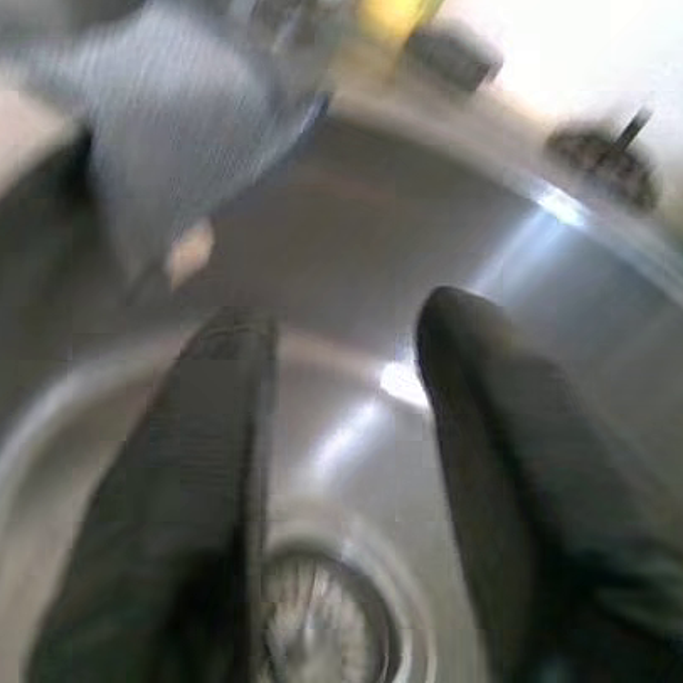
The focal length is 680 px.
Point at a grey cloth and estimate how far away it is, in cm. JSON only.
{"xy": [192, 111], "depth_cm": 27.0}
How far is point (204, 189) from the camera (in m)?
0.29
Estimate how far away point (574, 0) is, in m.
0.39
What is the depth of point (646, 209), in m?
0.38
